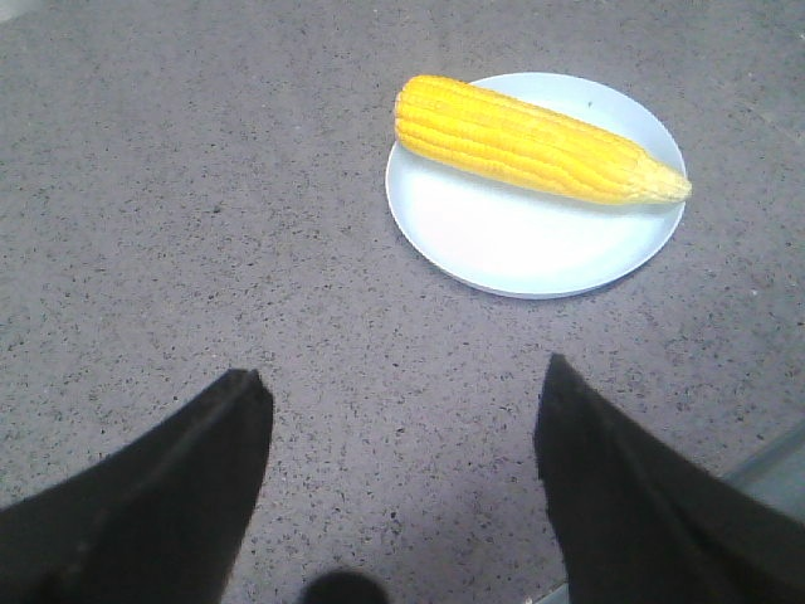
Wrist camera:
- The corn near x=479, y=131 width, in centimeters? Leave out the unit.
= 4.7
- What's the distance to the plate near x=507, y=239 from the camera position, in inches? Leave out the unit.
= 14.9
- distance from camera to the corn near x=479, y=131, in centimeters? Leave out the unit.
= 36.8
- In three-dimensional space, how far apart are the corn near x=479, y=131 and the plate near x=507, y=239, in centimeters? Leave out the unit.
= 6.7
